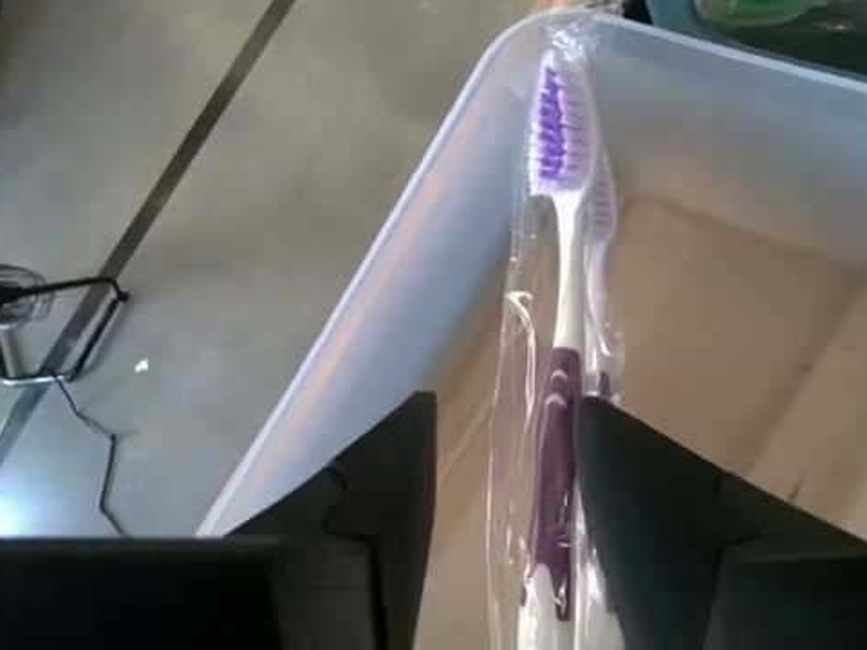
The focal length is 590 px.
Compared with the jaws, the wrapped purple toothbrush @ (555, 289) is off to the right.
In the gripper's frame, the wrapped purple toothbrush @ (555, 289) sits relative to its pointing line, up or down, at 1.9 centimetres up.
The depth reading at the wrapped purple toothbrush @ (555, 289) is 13.3 centimetres.
